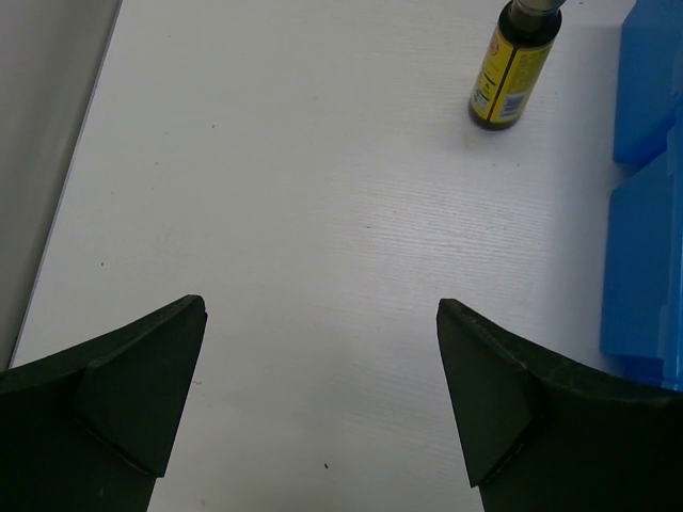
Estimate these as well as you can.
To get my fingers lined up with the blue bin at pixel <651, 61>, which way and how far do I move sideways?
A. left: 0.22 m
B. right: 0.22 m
B.
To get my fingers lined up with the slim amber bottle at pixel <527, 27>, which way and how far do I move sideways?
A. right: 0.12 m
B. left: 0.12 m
A.
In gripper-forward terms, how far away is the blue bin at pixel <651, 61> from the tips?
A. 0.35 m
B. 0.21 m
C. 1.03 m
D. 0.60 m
B.
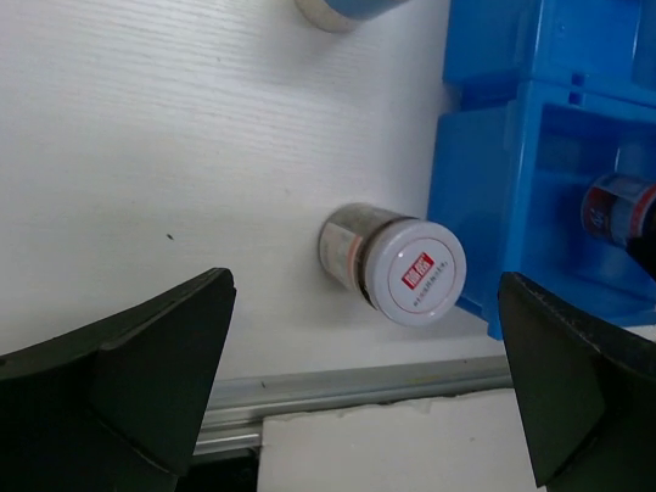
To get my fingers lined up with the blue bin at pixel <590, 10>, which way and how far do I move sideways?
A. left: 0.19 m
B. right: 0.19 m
B.
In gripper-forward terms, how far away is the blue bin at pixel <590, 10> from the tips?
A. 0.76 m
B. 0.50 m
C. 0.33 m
C.
